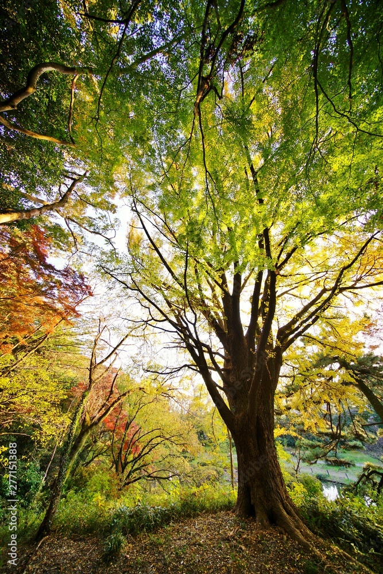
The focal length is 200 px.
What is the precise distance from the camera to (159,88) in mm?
2611

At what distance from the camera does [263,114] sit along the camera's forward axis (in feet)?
9.98

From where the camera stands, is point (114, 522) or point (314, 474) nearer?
point (114, 522)

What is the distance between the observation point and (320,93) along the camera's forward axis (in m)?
2.46

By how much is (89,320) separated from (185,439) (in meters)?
7.36

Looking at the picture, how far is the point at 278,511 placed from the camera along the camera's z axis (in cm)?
299

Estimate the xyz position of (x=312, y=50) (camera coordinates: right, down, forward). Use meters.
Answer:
(1.35, -2.64, 2.21)

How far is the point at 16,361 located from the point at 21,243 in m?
2.68

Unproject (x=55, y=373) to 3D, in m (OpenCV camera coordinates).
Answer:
(-5.19, 3.32, 7.57)

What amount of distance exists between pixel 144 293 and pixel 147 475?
8594mm

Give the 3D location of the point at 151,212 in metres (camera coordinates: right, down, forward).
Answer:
(-0.79, -1.47, 3.93)

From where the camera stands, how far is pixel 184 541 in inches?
119

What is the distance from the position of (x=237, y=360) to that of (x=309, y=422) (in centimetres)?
386

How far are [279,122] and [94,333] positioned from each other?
6863 mm

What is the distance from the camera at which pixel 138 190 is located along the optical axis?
3695 mm

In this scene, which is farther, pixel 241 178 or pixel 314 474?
pixel 314 474

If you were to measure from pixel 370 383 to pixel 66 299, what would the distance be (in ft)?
32.2

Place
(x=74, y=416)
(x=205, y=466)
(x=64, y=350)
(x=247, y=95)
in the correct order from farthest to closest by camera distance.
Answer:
(x=205, y=466) > (x=64, y=350) > (x=74, y=416) > (x=247, y=95)

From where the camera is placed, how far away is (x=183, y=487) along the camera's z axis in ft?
22.2

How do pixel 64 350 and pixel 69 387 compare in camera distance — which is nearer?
pixel 64 350

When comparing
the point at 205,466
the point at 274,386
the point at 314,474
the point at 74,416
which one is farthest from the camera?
the point at 314,474

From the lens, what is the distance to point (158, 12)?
2.14m

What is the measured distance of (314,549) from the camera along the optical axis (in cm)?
246
